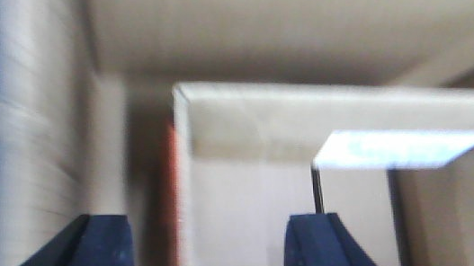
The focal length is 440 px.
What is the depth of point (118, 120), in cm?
33.2
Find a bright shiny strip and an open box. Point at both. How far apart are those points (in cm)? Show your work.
Bright shiny strip: at (397, 149), depth ≈ 28.7 cm
Open box: at (184, 190), depth ≈ 17.9 cm
Difference across the image ≈ 13.2 cm
Depth difference = 28.7 - 17.9 = 10.8 cm
Total distance = √(difference across the image² + depth difference²) = √(13.2² + 10.8²) = 17.1 cm
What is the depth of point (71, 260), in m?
0.086
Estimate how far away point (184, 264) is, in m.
0.163
